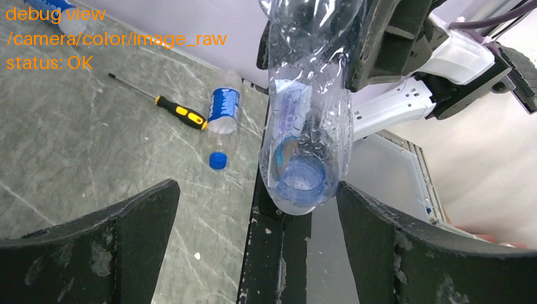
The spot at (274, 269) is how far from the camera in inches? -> The distance between the lens and the spot at (274, 269) is 17.7 in.
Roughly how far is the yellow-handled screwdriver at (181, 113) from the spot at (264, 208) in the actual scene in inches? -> The actual distance between the yellow-handled screwdriver at (181, 113) and the spot at (264, 208) is close to 9.3 in.
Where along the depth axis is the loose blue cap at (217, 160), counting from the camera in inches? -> From the lens, the loose blue cap at (217, 160) is about 18.8 in away.
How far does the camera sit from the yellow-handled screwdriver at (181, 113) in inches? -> The depth of the yellow-handled screwdriver at (181, 113) is 20.0 in.
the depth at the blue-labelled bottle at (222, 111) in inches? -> Measured from the camera, the blue-labelled bottle at (222, 111) is 20.3 in away.
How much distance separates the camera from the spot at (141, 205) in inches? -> The z-distance from the camera to the spot at (141, 205) is 4.2 in.
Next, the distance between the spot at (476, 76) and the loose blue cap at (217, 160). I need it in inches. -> A string stretched from the spot at (476, 76) to the loose blue cap at (217, 160) would measure 16.8 in.
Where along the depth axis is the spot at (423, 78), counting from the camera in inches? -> From the lens, the spot at (423, 78) is about 17.8 in away.
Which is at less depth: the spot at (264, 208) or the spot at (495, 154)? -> For the spot at (264, 208) versus the spot at (495, 154), closer to the camera is the spot at (264, 208).
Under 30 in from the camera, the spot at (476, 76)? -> yes
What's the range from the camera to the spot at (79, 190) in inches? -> The camera is separated from the spot at (79, 190) by 15.0 in.
